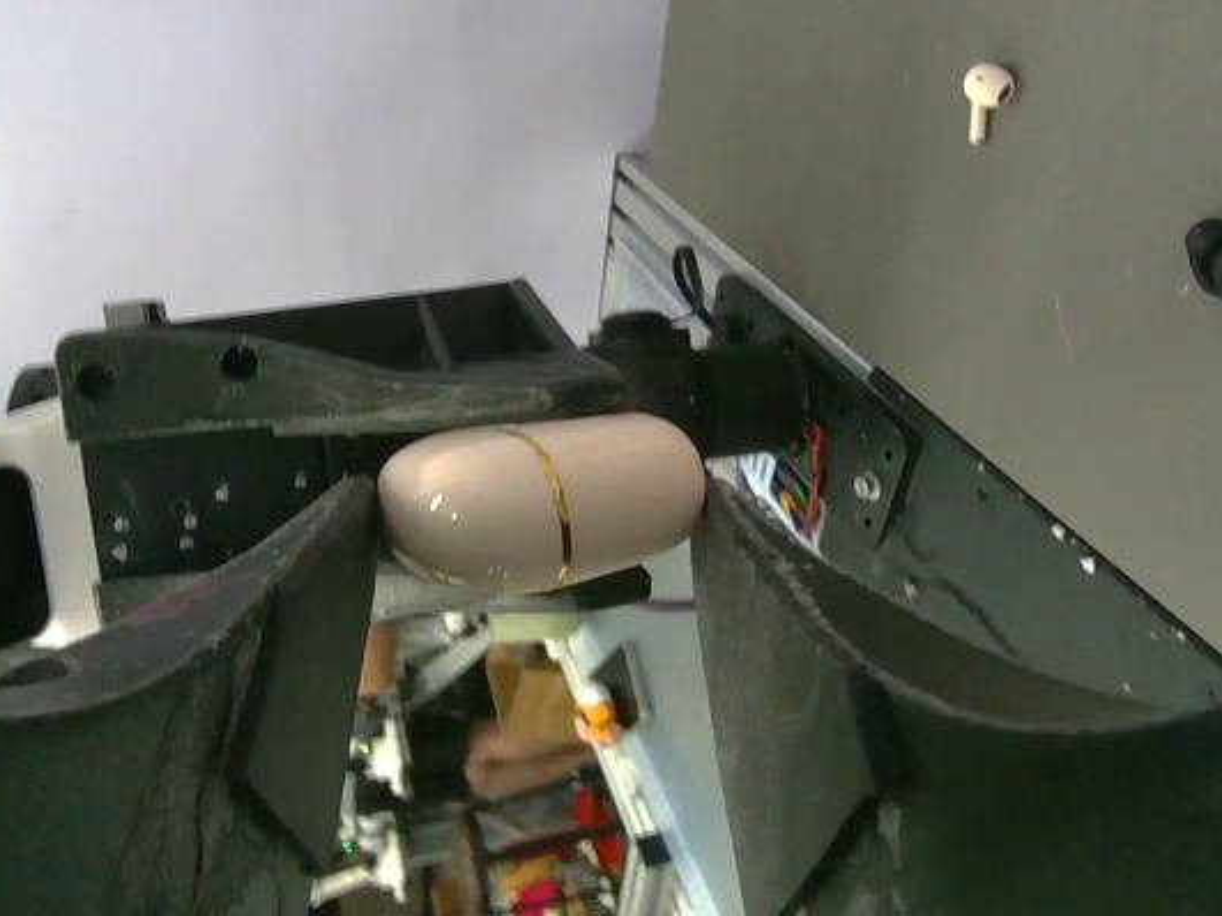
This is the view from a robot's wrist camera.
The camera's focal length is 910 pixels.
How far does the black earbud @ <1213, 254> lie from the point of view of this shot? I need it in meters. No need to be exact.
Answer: about 0.27 meters
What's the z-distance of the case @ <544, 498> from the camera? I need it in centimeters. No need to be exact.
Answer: about 13 centimeters
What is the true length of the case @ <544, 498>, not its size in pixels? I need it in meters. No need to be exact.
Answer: about 0.05 meters
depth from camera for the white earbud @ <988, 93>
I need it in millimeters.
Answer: about 351 millimeters
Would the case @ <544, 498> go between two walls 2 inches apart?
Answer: yep
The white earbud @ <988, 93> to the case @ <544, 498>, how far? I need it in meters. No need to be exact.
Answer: about 0.31 meters
